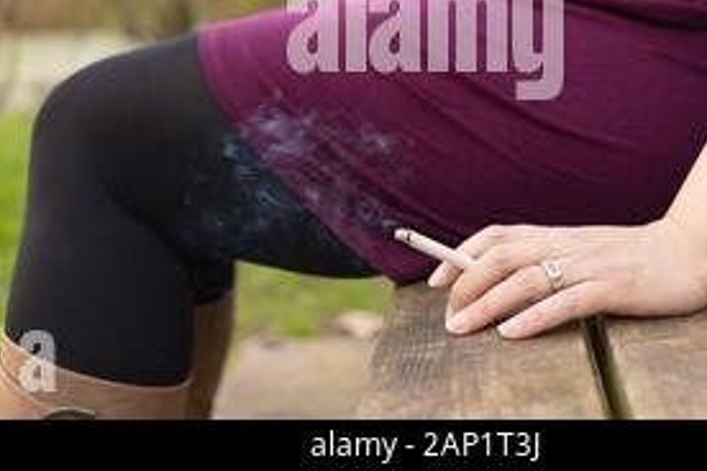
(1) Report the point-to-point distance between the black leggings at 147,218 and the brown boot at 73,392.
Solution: ~0.14m.
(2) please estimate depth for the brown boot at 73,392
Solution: ~1.50m.
